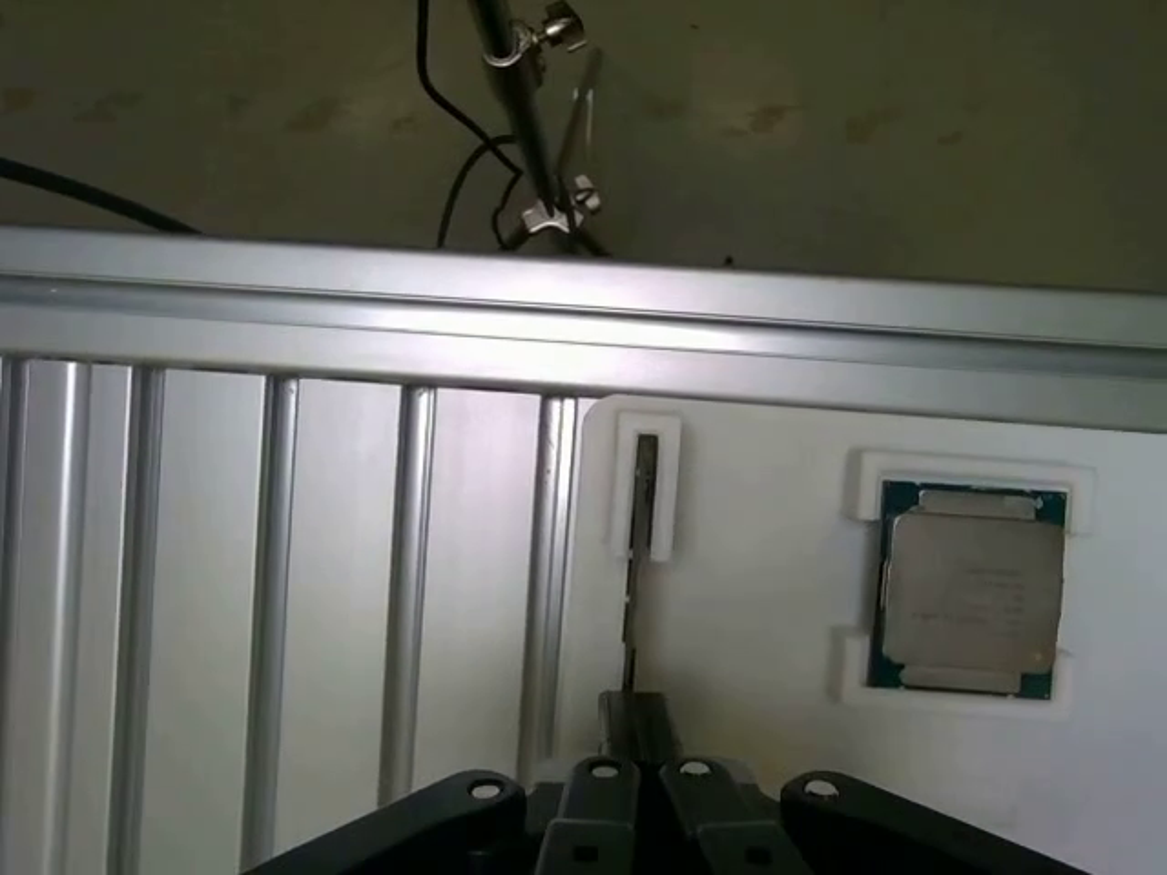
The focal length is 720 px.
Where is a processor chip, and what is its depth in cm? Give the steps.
Position in the image: (970, 569)
Opposite edges: (961, 690), (976, 487)
Apparent size = √((976 − 961)² + (690 − 487)²) = 204 px
Actual size ≈ 5.1 cm
Distance from the camera = focal length × actual size ÷ apparent size = 720 × 5.1 ÷ 204 = 18.0 cm
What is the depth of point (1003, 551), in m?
0.17
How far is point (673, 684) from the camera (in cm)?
19.2
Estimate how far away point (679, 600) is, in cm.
19.2
